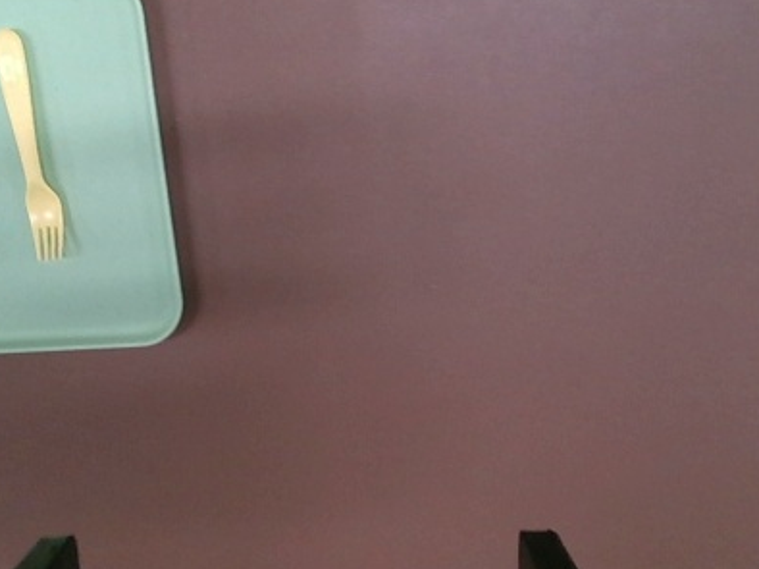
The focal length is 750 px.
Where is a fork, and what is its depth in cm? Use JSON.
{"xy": [43, 201], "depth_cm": 52.6}
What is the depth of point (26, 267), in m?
0.54
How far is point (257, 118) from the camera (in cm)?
50.6
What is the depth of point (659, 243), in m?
0.52
